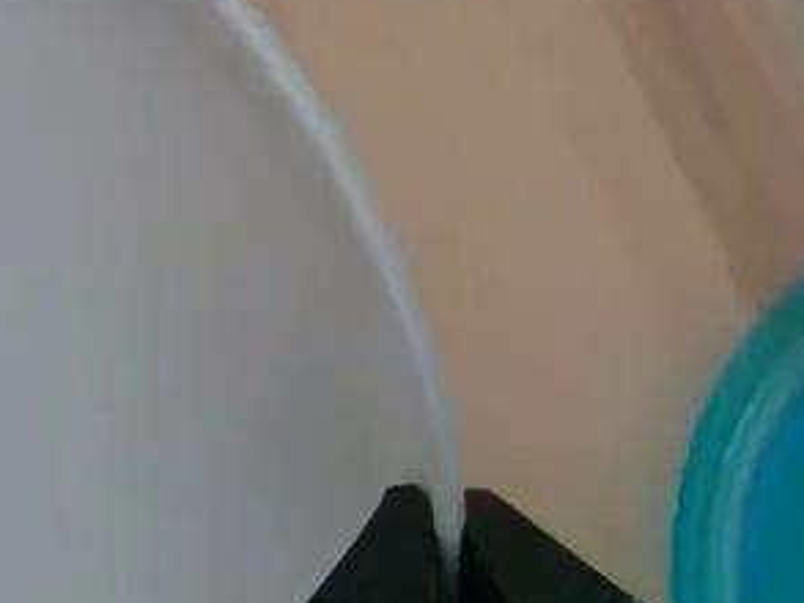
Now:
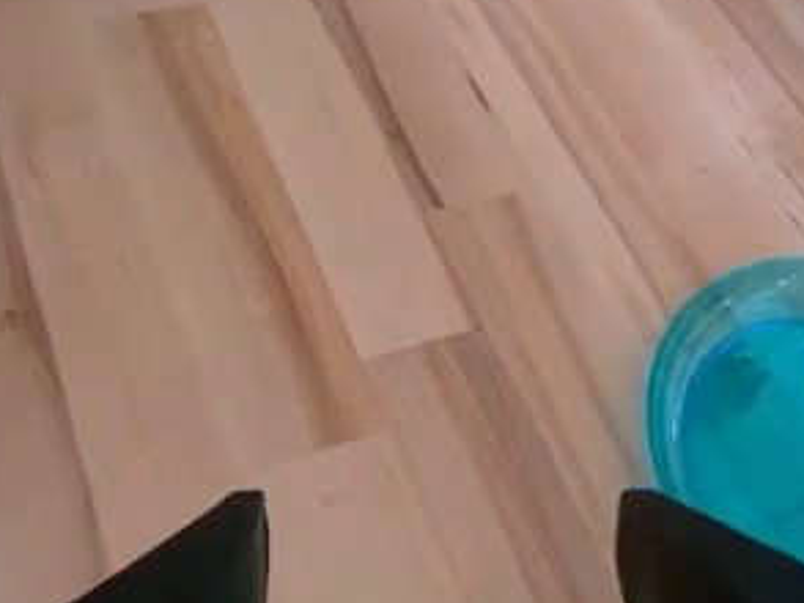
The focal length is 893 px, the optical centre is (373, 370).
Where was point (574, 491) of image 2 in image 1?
out of view
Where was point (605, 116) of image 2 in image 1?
out of view
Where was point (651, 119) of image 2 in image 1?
out of view
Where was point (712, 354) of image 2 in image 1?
out of view
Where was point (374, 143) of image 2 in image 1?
out of view
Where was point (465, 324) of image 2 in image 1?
out of view
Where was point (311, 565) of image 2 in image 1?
[374, 115]
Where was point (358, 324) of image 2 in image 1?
out of view
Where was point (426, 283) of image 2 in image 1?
out of view
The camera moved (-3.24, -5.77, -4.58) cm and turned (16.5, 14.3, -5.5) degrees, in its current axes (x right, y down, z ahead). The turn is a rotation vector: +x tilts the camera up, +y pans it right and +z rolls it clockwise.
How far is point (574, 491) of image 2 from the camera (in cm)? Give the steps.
Same point in image 1: out of view, so can't triangulate
Depth ≈ 28.2 cm
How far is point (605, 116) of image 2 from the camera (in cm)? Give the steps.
Same point in image 1: out of view, so can't triangulate
Depth ≈ 36.5 cm
